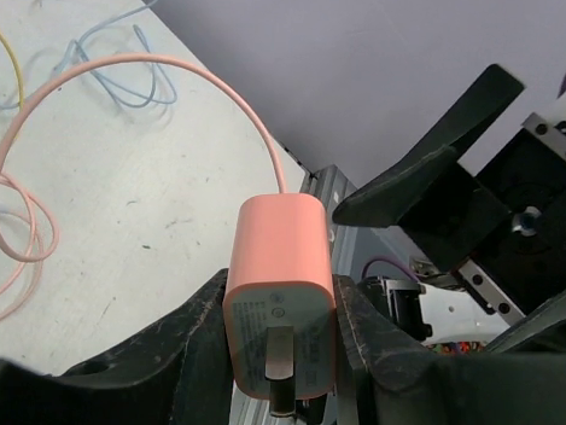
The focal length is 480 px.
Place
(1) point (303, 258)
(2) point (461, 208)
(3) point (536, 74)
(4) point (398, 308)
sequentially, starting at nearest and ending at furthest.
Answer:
(1) point (303, 258) < (2) point (461, 208) < (4) point (398, 308) < (3) point (536, 74)

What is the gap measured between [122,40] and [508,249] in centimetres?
46.3

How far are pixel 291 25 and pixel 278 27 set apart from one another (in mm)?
17

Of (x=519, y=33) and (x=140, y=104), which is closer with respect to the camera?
(x=140, y=104)

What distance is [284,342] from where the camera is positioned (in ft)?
0.359

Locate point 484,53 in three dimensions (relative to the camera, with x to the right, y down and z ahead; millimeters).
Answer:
(250, -197, 581)

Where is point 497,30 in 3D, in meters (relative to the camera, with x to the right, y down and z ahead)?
(0.256, -0.216, 0.558)

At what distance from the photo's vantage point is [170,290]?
459 mm

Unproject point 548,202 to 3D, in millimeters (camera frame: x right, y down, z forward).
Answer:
(137, -5, 239)

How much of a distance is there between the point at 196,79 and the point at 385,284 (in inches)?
13.41

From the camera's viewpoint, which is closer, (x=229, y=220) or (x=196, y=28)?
(x=229, y=220)

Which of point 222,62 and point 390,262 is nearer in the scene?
point 222,62

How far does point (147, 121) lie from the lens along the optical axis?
1.695 feet

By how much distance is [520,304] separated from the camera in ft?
0.788

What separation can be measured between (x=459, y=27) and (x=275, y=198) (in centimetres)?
52.4

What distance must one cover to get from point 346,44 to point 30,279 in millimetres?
454

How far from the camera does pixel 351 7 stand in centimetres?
57.7

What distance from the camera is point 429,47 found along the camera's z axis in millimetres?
592

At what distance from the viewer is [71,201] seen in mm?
419

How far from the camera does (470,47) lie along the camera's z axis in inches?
22.84

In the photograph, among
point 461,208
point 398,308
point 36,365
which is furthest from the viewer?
point 398,308

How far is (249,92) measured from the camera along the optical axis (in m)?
0.686

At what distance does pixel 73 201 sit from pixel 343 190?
0.443 m
